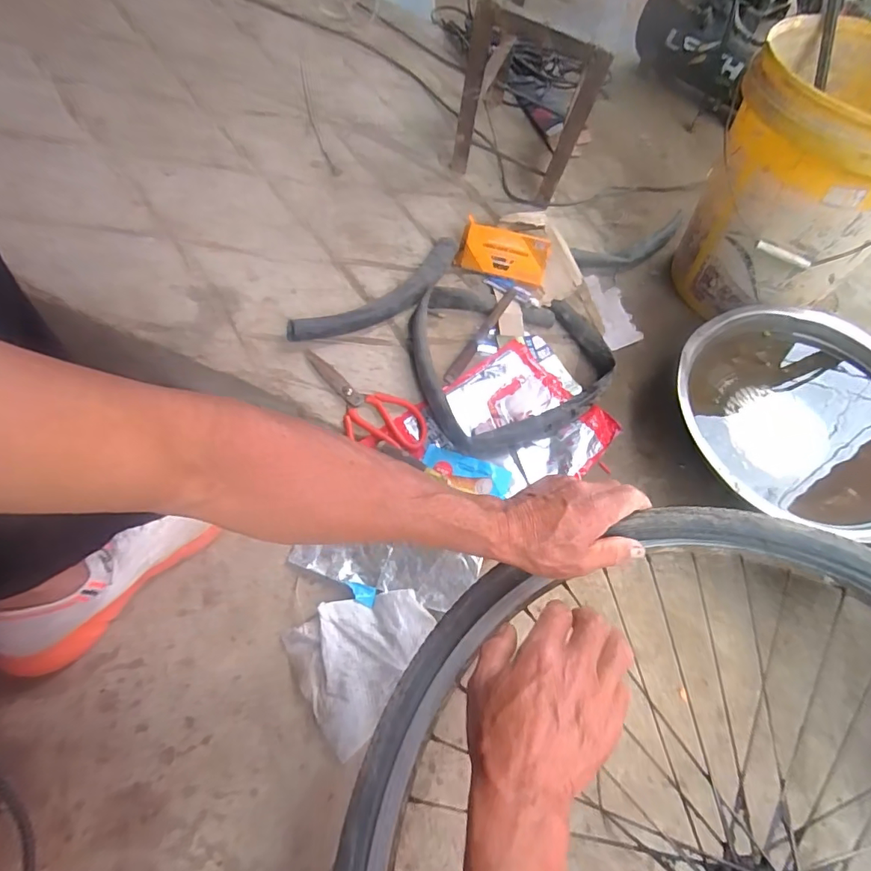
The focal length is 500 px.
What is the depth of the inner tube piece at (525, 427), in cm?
76.3
